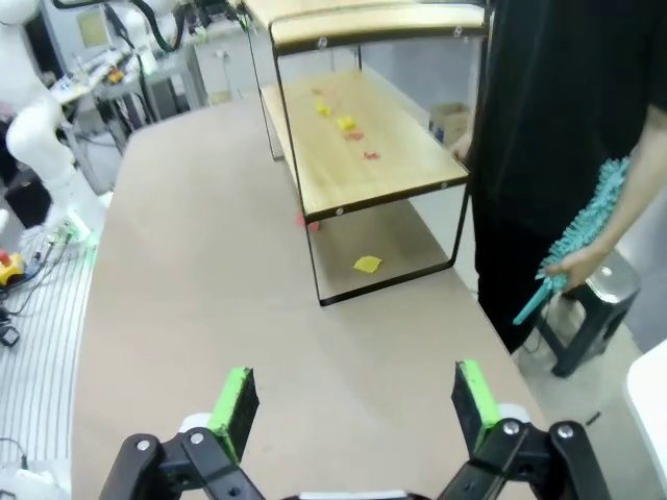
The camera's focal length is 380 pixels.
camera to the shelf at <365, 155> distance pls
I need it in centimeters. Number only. 43.0
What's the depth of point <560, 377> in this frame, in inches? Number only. 49.4
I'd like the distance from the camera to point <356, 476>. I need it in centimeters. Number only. 34.7
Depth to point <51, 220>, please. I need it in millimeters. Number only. 922
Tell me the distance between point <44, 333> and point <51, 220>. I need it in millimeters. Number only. 360
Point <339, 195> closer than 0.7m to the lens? yep
